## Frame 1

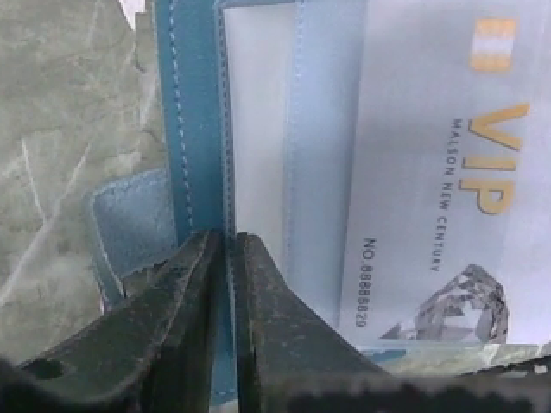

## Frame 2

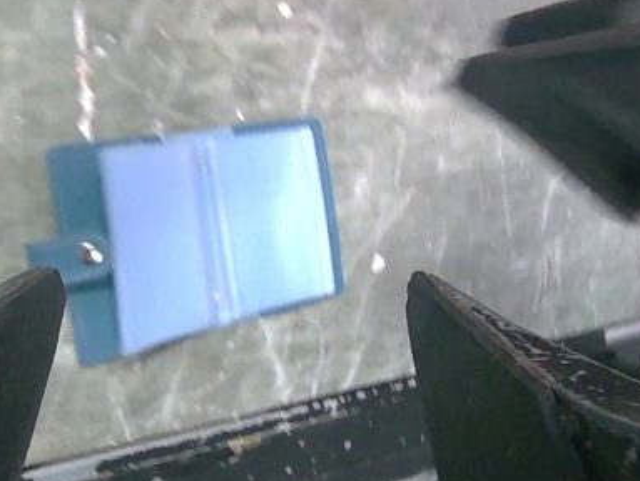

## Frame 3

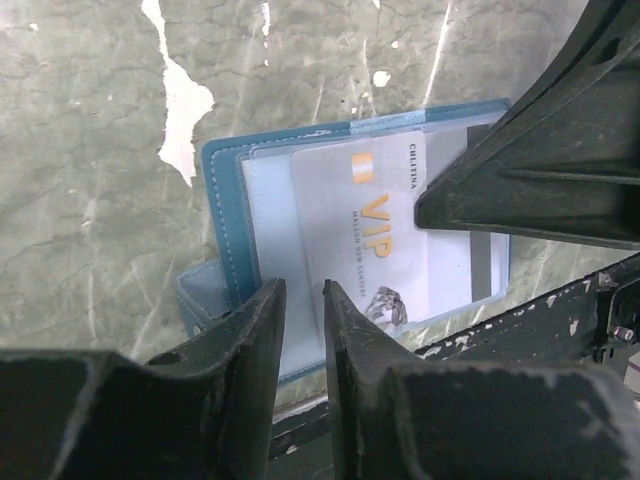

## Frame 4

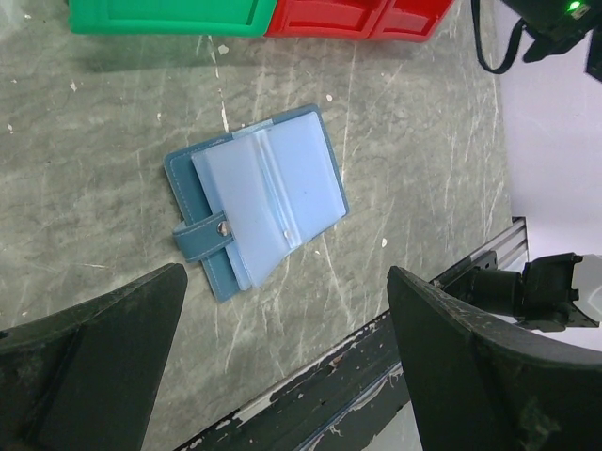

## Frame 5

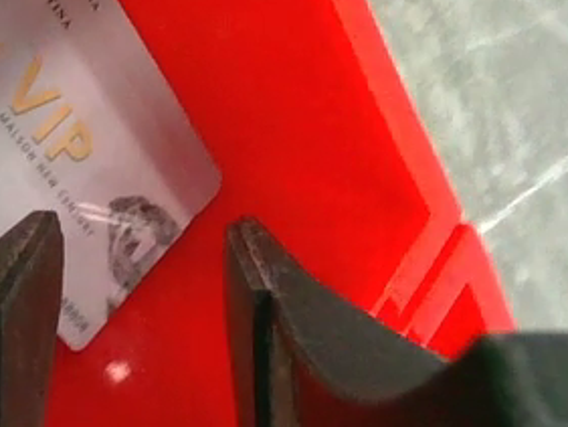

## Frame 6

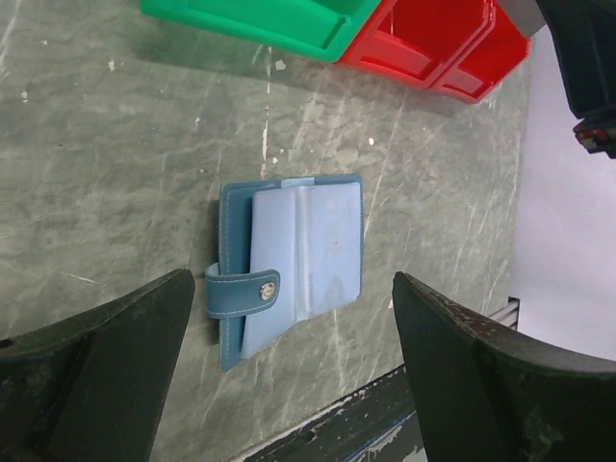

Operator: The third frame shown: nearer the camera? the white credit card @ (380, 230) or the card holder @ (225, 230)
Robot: The card holder
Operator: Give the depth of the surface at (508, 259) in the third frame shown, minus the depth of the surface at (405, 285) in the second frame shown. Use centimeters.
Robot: -20.4 centimetres
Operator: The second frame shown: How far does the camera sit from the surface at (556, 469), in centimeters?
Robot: 9.0 centimetres
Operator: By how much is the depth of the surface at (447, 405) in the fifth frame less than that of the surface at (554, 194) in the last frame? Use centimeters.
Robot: 64.2 centimetres
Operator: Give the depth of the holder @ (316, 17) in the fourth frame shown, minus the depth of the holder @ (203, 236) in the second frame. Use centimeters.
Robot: -6.9 centimetres
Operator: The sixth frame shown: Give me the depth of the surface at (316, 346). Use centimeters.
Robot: 29.6 centimetres
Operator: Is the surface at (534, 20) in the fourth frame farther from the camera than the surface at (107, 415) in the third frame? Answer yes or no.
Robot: Yes
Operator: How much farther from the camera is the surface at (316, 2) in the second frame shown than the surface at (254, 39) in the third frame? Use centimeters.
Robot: 24.3 centimetres
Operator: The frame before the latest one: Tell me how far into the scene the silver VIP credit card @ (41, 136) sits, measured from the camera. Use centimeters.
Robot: 18.0 centimetres
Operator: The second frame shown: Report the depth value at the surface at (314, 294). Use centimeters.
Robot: 37.5 centimetres
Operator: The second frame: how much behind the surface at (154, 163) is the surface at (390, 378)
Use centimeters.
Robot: 10.0 centimetres
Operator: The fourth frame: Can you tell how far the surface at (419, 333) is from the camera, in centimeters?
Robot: 11.3 centimetres
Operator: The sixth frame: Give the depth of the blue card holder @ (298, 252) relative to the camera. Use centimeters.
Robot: 25.4 centimetres
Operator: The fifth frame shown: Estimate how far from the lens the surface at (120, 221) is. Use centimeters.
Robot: 20.1 centimetres
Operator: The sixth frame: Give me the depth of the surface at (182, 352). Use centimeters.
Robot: 21.0 centimetres
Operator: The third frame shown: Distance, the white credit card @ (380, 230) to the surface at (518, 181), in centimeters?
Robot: 5.6 centimetres
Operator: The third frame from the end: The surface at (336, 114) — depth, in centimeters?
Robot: 34.3 centimetres
